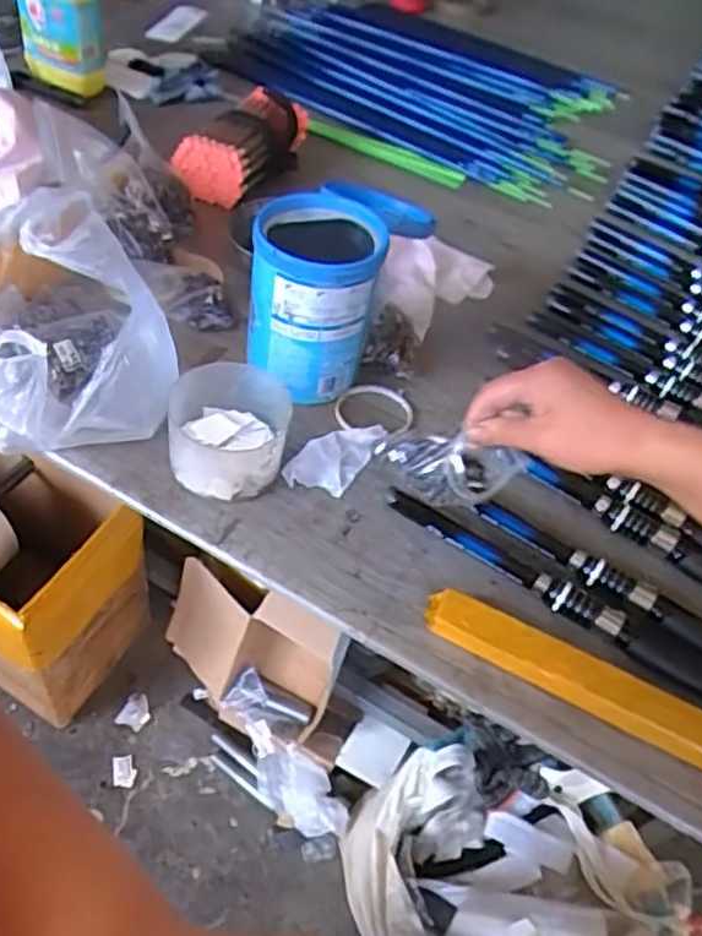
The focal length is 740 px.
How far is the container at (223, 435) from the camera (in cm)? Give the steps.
Opposite edges: (229, 362), (229, 501)
Real size ≈ 13.3 cm
Size in pixels = 501 - 362 = 139 px
Distance from the camera = focal length × real size / size in pixels = 740 × 13.3 / 139 = 70.8 cm
